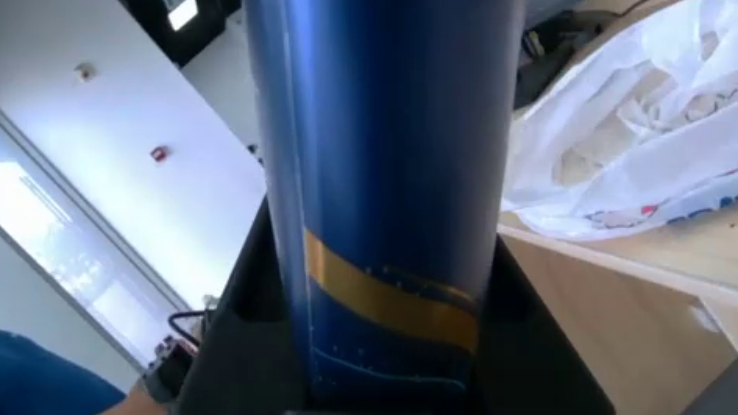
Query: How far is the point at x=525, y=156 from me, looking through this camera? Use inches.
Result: 24 in
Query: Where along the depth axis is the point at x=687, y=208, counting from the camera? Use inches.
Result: 16 in
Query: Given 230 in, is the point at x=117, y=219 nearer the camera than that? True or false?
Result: True
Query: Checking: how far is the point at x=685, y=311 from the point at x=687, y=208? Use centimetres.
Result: 114 cm
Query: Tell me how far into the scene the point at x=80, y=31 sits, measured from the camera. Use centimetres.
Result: 299 cm
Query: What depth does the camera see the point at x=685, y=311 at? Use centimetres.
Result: 136 cm
